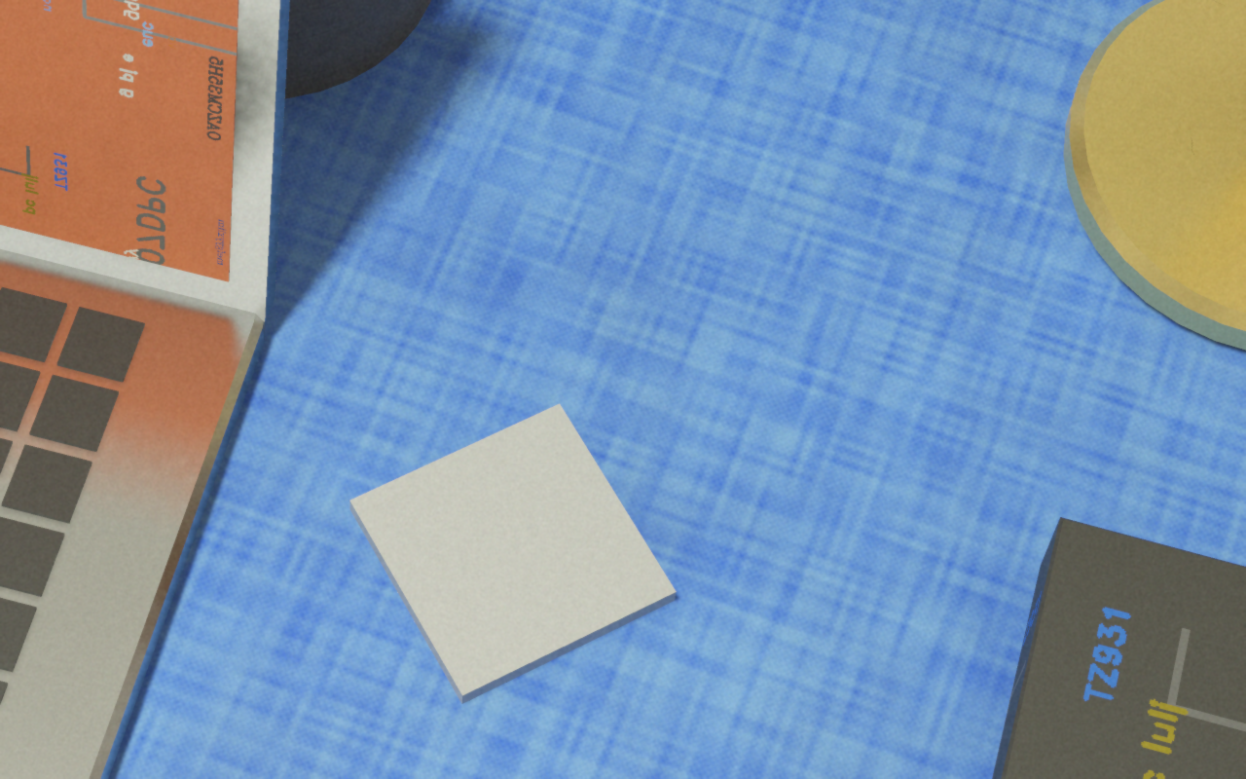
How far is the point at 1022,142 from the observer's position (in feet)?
2.618

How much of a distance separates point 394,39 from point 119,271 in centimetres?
9.9

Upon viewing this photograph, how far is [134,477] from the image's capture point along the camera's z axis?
2.371 ft

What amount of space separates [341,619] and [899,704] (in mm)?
128

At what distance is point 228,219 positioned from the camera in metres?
0.724

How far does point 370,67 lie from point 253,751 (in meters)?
0.186

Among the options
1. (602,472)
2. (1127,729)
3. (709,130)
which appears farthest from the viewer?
(709,130)

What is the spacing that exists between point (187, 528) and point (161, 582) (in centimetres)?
1.5

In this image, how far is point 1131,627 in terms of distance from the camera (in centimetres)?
70.4

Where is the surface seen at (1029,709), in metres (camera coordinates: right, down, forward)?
(0.089, 0.070, 0.693)

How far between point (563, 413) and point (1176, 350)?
151 mm

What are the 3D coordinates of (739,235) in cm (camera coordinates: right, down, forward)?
(2.9, -3.8, 77.9)

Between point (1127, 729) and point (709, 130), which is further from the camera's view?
point (709, 130)

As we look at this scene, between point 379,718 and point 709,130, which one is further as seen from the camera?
point 709,130

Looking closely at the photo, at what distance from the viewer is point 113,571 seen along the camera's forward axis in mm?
711

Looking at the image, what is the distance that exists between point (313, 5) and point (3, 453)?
13.1 centimetres

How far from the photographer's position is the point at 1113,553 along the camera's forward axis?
0.713 m

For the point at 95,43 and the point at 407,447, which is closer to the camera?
the point at 95,43

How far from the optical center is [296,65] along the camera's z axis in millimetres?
779

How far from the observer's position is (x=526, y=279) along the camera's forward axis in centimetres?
76.9

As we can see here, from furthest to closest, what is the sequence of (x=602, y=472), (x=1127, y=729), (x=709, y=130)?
(x=709, y=130) → (x=602, y=472) → (x=1127, y=729)

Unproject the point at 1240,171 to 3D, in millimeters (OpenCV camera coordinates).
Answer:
(152, -54, 781)

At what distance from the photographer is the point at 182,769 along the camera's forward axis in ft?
2.303
